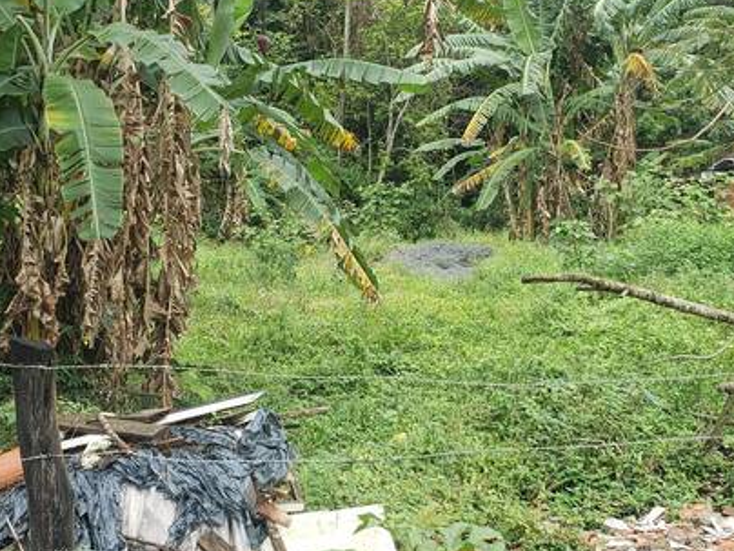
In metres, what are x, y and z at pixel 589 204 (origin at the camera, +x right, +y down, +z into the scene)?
(3.53, -1.12, 15.26)

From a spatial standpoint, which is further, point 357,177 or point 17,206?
point 357,177

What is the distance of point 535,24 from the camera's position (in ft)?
48.4

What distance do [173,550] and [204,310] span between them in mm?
5564

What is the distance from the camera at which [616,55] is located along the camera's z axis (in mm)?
14962

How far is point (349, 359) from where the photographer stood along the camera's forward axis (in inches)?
311

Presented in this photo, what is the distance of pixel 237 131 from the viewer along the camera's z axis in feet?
20.9

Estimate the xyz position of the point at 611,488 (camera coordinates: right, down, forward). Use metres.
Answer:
(1.40, 1.21, 5.50)

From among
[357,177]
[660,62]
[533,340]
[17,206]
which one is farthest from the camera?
[357,177]

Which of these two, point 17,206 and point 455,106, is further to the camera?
point 455,106

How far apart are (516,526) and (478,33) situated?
12.7 metres

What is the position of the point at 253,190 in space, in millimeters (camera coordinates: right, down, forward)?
(-992, -751, 8643)

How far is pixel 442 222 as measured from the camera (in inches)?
742

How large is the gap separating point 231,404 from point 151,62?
206cm

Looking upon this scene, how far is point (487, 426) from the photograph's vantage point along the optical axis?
631 centimetres

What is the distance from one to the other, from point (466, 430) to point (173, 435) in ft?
6.52

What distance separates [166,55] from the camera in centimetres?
581

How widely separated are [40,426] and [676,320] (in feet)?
20.8

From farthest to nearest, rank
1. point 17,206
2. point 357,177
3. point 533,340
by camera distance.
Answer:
1. point 357,177
2. point 533,340
3. point 17,206

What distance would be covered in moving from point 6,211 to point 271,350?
248 centimetres

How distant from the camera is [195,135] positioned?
735cm

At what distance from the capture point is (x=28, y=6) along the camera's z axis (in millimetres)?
6228

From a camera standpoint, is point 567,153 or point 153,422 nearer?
point 153,422
